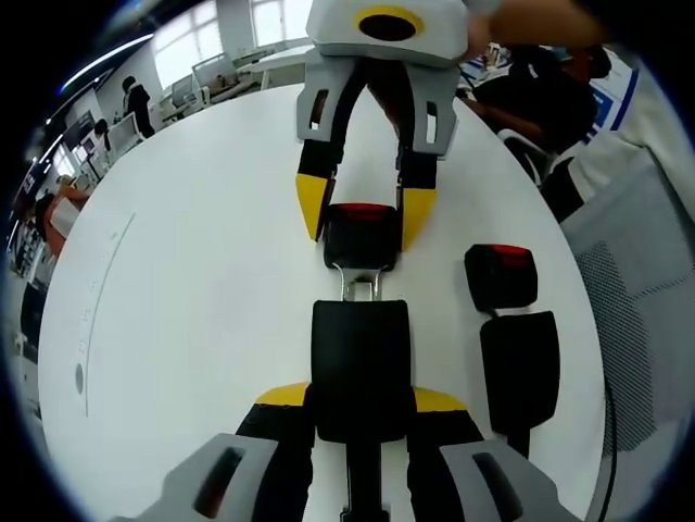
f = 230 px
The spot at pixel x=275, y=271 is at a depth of 0.158 metres.
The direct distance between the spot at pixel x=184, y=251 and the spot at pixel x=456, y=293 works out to 0.233 metres.
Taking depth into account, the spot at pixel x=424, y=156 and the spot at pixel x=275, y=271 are 0.127 metres apart.
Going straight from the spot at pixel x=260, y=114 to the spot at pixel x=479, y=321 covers 0.440 metres.
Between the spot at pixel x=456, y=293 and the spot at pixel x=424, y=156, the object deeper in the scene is the spot at pixel x=456, y=293.
